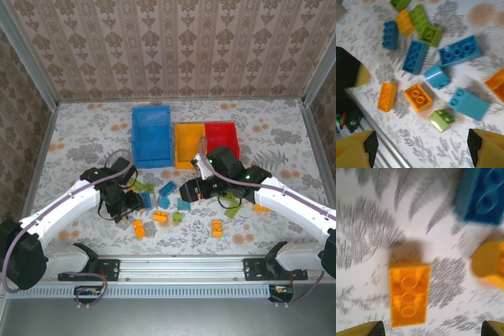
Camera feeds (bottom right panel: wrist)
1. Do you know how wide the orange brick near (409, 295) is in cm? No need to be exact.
3 cm
